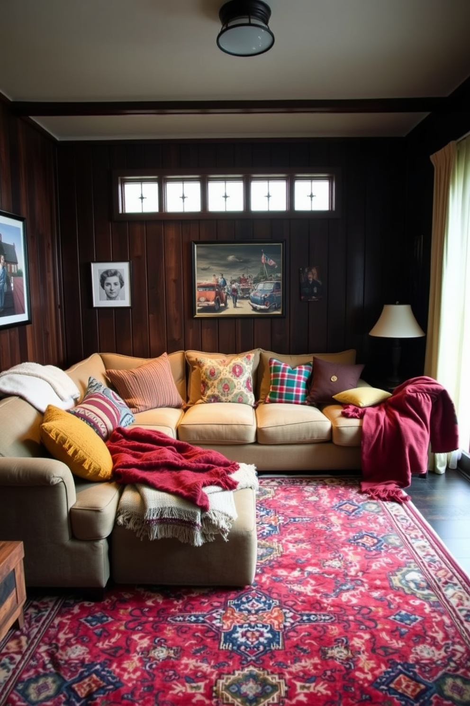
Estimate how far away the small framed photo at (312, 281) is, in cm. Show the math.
Endpoints: (310, 266), (311, 301)
Real span ≈ 31.9 cm
Span in the image = √((311 − 310)² + (301 − 266)²) = 35 px
Focal length ≈ 500 px
Distance = focal length × real span / span in the image = 500 × 31.9 / 35 = 455.7 cm
